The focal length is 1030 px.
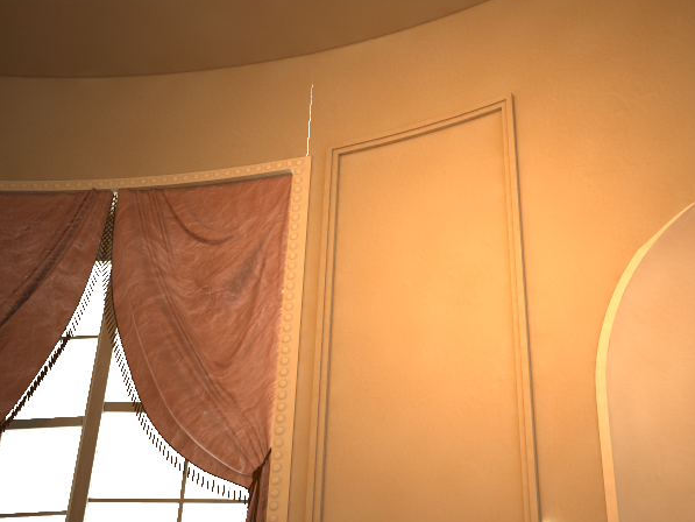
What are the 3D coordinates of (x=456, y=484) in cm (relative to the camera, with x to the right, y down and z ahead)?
(30, 62, 283)

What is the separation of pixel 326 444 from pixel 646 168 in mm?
1245

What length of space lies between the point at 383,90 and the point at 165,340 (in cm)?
116

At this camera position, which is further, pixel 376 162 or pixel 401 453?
pixel 376 162

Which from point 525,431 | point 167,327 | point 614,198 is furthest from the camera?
point 167,327

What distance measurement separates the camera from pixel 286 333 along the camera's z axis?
3.35 m

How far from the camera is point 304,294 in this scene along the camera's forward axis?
3412 millimetres

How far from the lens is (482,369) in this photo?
297 centimetres

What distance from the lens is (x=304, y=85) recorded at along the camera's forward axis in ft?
12.8

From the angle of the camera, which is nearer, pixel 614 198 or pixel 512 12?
pixel 614 198

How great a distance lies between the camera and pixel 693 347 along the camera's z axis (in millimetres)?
2880

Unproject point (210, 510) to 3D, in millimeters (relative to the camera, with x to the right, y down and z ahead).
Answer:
(-424, 782, 3328)

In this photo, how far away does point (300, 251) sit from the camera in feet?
11.5

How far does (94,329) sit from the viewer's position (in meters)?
3.80

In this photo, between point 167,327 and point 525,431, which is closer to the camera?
point 525,431

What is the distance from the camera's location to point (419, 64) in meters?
3.71

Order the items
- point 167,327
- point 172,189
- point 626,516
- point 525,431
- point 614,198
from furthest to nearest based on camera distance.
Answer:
point 172,189 → point 167,327 → point 614,198 → point 525,431 → point 626,516

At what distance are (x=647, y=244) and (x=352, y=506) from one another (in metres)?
1.12

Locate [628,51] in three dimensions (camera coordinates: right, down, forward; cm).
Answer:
(88, -66, 317)

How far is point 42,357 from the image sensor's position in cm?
354

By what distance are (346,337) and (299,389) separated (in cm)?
21

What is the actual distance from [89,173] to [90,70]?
47cm

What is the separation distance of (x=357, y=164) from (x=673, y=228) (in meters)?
1.21
